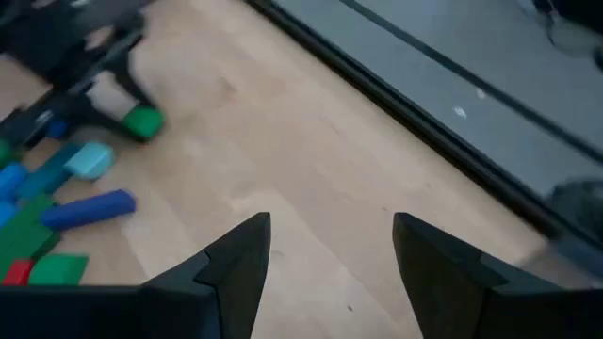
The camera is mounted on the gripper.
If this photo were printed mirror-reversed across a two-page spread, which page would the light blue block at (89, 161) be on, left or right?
right
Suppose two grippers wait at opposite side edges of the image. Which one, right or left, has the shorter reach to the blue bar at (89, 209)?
left
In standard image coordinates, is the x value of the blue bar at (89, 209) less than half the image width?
yes
